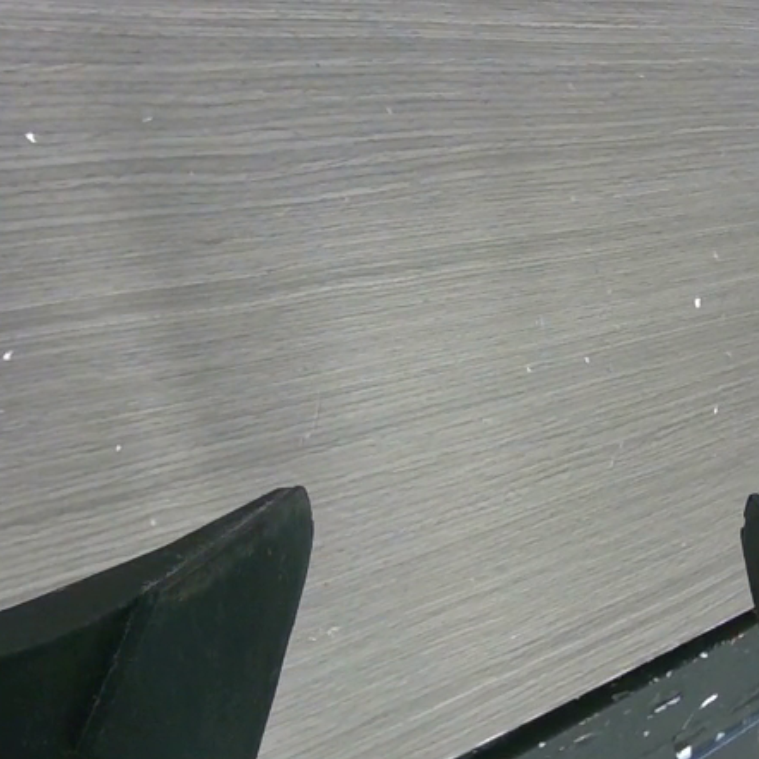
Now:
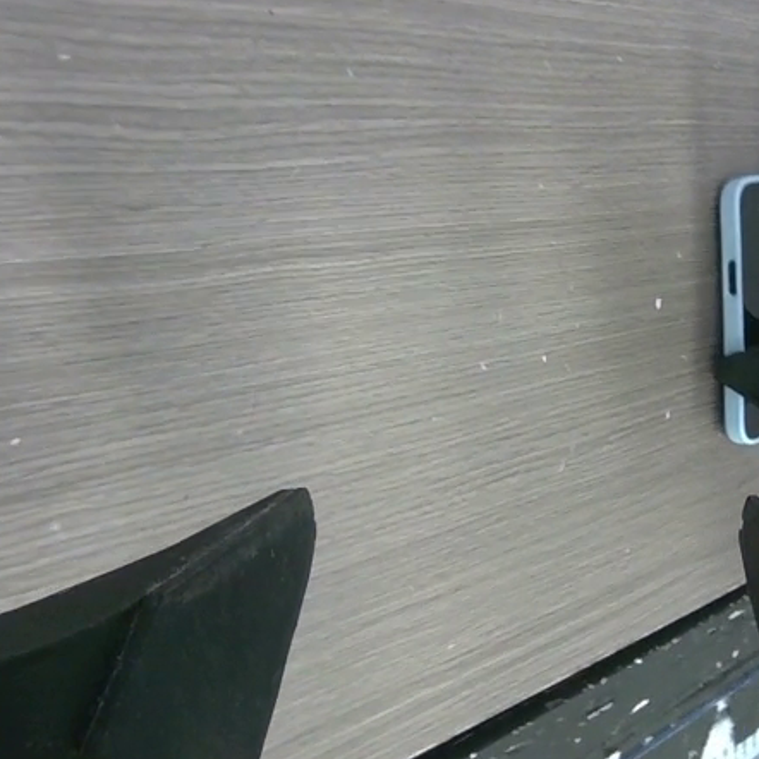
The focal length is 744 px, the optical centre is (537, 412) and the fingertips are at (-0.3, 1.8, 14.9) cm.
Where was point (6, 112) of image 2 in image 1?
[103, 169]
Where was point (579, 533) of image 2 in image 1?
[634, 527]
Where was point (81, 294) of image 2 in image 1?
[167, 318]
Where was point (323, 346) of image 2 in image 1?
[378, 355]
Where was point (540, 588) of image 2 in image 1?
[598, 580]
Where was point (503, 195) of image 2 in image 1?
[538, 209]
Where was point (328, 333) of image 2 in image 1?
[382, 344]
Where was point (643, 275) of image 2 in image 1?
[680, 276]
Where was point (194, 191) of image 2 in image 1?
[259, 224]
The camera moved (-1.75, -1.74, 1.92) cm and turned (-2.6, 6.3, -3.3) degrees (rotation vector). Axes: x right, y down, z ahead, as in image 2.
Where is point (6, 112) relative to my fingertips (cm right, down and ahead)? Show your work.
In image 1: (103, 169)
Lens distortion: small
Corrected for the turn = (103, 169) rotated by (2.6, -6.3, 3.3) degrees = (-6, 82)
Parallax in y = 82 - 112 = -30 px
Pixels from centre = 82 - 412 = -330 px
Depth = (focal length * move down - pixels from centre * move ahead) / parallax = (744 * (-1.74) - (-330) * 1.92) / (-30) = (-1294.56 - (-633.6)) / (-30) = -660.96 / (-30) = 22.0 cm
Right of the camera ~ -16.0 cm
Down from the camera ~ -9.0 cm
From the fingertips = (right, down, depth) - fingertips = (-16.0, -9.0, 22.0) - (-0.3, 1.8, 14.9) = (-15.7, -10.8, 7.1) cm
Would the fingertips close on that exact spot? no
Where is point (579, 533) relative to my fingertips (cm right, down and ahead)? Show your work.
In image 1: (634, 527)
Lens distortion: small
Corrected for the turn = (634, 527) rotated by (2.6, -6.3, 3.3) degrees = (546, 495)
Parallax in y = 495 - 533 = -38 px
Pixels from centre = 495 - 412 = 83 px
Depth = (focal length * move down - pixels from centre * move ahead) / parallax = (744 * (-1.74) - 83 * 1.92) / (-38) = (-1294.56 - 159.36) / (-38) = -1453.92 / (-38) = 38.3 cm
Right of the camera = (x - centre x) * depth / focal length = (579 - 537) * 38.3 / 744 = 2.2 cm
Down from the camera = (y - centre y) * depth / focal length = (533 - 412) * 38.3 / 744 = 6.2 cm
From the fingertips = (right, down, depth) - fingertips = (2.2, 6.2, 38.3) - (-0.3, 1.8, 14.9) = (2.5, 4.4, 23.4) cm
Would the fingertips close on that exact spot? no
